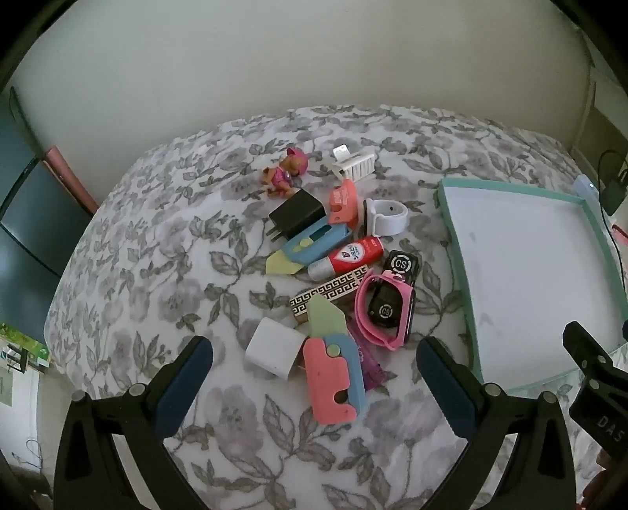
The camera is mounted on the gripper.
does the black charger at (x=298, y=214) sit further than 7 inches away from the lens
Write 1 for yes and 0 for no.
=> 1
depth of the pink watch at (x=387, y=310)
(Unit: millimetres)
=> around 195 millimetres
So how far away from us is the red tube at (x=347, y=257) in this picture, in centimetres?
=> around 22.6 centimetres
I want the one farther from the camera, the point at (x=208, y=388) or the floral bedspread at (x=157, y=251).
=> the floral bedspread at (x=157, y=251)
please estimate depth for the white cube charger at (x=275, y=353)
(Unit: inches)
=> around 7.3 inches
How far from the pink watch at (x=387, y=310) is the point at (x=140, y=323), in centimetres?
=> around 30.4 centimetres
